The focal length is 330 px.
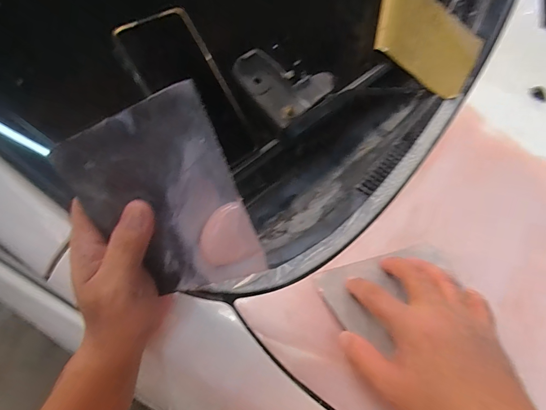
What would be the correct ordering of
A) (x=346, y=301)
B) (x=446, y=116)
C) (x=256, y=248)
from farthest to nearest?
1. (x=446, y=116)
2. (x=346, y=301)
3. (x=256, y=248)

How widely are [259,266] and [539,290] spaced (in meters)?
0.333

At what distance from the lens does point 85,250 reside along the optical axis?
215 mm

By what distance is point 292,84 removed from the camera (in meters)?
0.390

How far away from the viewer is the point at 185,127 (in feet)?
0.644

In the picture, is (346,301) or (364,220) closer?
(346,301)

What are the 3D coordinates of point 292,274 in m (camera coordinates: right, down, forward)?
(0.019, 0.069, 0.334)

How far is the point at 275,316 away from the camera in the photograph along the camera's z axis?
1.035 ft

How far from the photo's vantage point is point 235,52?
1.232 ft

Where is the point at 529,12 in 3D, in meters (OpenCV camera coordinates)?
(0.416, -0.312, 0.541)

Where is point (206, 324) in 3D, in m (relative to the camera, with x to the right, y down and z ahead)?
(-0.099, 0.178, 0.497)

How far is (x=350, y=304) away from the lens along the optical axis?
1.023ft

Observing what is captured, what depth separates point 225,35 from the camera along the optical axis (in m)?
0.372

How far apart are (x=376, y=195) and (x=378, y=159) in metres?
0.050

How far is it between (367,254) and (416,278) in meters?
0.074

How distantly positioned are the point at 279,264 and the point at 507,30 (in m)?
0.521

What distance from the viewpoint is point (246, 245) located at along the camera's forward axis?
237 millimetres

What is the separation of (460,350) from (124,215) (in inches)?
9.60

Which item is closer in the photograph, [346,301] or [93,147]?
[93,147]

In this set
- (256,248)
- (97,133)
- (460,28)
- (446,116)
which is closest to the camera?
(97,133)

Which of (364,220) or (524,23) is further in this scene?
(524,23)

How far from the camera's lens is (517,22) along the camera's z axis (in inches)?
20.69

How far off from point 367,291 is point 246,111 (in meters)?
0.222
